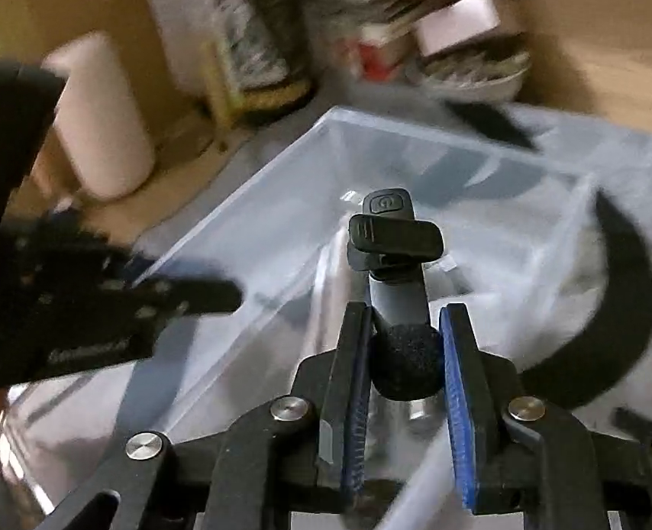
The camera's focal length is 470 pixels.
**Estimate the extra distance from the camera to the surface at 225,333 compared with the surface at 282,515. Report lengths in mm.**
208 mm.

**I'm trying to figure out if the surface at 49,16 or the surface at 532,258 is closer to the camera. Which?**
The surface at 532,258.

**Work out how far the surface at 474,219 is from the camera's viewpoint. Report lengths in mm.**
262 mm.

**Distance, the surface at 215,196 to the surface at 49,16 (mm)?**
264 mm.

**Distance from the surface at 282,515 to the surface at 474,219 (mm)?**
225 mm.

**Depth estimate for the surface at 327,174, please. Report lengths in mm.**
293 mm.

**distance camera the surface at 215,196
Report lengths in mm.**
376 mm.

